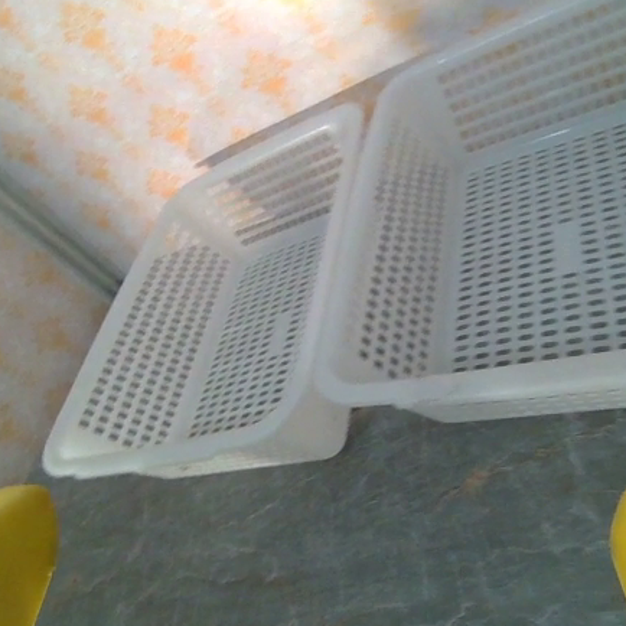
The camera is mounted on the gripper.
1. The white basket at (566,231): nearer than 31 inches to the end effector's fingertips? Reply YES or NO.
YES
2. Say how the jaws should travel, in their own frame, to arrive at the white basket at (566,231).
7.0 inches right, 2.6 inches down, 13.4 inches forward
